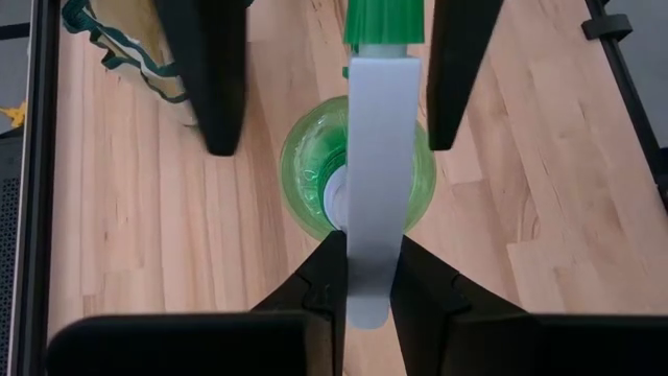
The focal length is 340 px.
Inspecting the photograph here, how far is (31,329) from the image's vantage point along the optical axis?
363 mm

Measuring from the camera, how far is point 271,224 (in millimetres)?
396

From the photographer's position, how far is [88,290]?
383 millimetres

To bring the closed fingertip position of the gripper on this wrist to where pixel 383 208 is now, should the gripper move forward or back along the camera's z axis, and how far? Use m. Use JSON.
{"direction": "back", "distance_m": 0.029}

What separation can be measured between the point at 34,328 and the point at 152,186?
0.632ft

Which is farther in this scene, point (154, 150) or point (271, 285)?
point (154, 150)

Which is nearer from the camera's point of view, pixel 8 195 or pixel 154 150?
pixel 154 150

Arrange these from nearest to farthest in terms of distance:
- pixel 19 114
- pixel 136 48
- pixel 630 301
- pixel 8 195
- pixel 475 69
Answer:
pixel 475 69 → pixel 136 48 → pixel 630 301 → pixel 8 195 → pixel 19 114

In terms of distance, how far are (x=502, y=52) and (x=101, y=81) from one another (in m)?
0.53

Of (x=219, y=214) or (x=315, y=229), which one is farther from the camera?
(x=219, y=214)

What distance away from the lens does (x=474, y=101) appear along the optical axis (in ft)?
1.40

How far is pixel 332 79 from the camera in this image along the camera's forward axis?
438 mm

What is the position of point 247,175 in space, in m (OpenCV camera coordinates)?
(-0.108, -0.018, 0.410)

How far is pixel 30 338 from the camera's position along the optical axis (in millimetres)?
361

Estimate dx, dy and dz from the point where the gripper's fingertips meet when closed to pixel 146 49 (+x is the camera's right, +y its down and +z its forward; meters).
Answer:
(-0.175, -0.142, 0.180)

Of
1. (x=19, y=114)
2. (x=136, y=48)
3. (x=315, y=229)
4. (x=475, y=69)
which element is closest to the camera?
(x=475, y=69)

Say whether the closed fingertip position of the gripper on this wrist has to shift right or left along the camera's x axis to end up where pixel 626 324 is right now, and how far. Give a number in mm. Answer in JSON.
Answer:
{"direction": "right", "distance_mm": 20}

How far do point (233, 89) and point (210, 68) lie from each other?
10 millimetres

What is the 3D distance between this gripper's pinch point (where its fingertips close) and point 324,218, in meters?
0.06

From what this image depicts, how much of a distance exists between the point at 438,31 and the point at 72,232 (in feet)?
1.57

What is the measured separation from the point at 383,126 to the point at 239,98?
42 millimetres

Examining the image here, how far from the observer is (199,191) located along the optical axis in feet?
1.33

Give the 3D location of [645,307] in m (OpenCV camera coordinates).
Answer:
(0.341, 0.129, 0.370)

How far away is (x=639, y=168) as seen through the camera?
0.41m

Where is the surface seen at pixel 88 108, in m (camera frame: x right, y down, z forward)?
(-0.324, -0.108, 0.435)

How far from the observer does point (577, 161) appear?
40.8cm

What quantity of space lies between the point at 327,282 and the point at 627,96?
0.53m
